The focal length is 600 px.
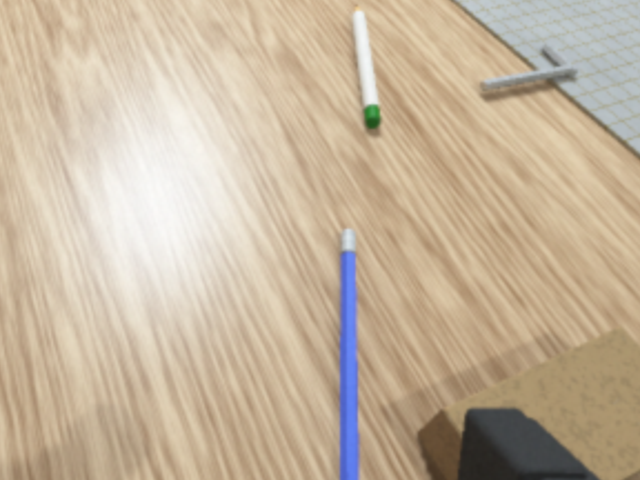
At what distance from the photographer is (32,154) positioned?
0.927 feet

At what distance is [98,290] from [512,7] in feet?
1.23

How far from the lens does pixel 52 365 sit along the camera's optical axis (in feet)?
0.72

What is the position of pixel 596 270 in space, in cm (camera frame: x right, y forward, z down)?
(13.1, 32.8, 1.5)

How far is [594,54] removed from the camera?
1.497 ft

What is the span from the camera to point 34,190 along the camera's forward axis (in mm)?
269

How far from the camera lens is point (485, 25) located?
0.45 metres

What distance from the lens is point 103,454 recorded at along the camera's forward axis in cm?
20.5

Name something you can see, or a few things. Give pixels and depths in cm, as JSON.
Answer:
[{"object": "pencil", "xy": [350, 398], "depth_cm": 23.9}, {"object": "hex key", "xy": [536, 76], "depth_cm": 41.4}, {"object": "pen", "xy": [365, 70], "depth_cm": 37.7}, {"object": "box", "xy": [587, 410], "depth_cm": 24.2}]

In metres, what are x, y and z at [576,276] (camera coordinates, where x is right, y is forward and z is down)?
(0.120, 0.321, 0.018)

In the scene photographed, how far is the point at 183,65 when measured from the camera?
35.4 centimetres

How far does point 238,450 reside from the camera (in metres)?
0.22
